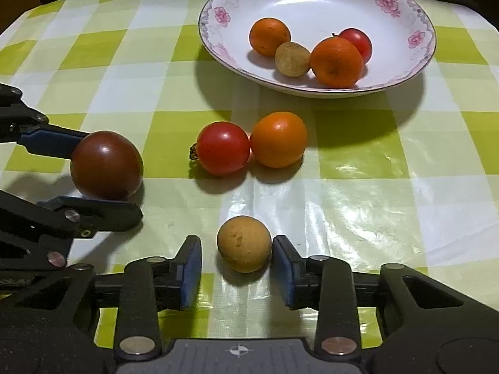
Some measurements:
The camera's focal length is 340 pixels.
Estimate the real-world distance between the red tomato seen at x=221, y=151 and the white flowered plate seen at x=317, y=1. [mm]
About 195 millimetres
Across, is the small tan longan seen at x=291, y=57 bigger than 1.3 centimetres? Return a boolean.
True
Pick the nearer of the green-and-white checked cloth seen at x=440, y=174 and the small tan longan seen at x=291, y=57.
The green-and-white checked cloth
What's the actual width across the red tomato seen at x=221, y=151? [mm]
About 30 millimetres
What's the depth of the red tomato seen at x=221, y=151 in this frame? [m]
About 0.18 metres
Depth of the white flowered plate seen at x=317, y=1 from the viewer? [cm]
About 29 centimetres
